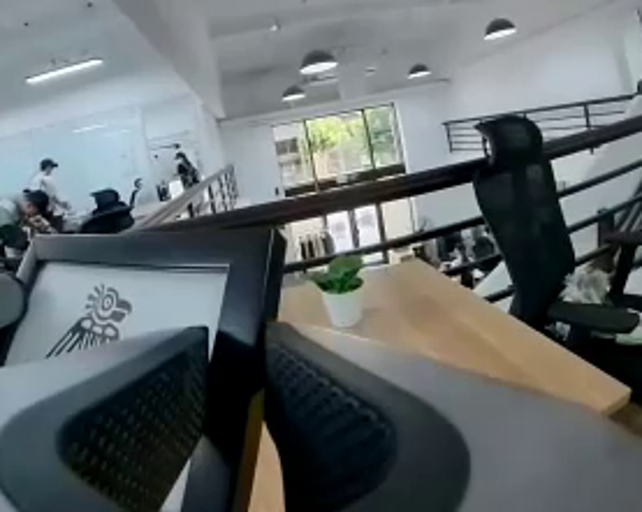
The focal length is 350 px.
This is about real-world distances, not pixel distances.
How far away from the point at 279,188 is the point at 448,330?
6.39 m

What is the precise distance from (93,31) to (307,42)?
3968 mm

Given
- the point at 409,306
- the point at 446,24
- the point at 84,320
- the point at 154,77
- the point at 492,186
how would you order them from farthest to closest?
the point at 446,24
the point at 154,77
the point at 492,186
the point at 409,306
the point at 84,320

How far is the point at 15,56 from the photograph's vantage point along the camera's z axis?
3517 millimetres

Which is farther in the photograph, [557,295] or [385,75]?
[385,75]

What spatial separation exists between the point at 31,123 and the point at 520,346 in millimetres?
6562

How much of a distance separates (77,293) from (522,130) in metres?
1.36

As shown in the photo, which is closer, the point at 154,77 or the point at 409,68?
the point at 154,77

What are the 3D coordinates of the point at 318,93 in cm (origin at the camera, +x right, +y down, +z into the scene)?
(3.9, -327.5, 667.0)

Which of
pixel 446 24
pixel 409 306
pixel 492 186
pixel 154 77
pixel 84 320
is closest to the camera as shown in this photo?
pixel 84 320

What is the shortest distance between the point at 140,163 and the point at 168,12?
366.2 centimetres

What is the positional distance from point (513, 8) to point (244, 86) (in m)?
5.31

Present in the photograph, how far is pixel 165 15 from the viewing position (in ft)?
5.44

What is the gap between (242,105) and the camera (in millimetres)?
6366

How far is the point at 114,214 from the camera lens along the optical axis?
3.961 ft

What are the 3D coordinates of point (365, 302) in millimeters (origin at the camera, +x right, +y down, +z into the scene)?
(120, 126, 990)

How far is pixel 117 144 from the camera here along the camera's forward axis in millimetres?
4715

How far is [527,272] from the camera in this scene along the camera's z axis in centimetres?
113.3

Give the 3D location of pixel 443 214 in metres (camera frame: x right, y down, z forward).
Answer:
(3.048, -0.942, 8.710)

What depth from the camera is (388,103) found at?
23.031ft

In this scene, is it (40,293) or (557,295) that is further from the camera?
(557,295)

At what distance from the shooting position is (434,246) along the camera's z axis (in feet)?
29.89

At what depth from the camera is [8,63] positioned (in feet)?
11.77
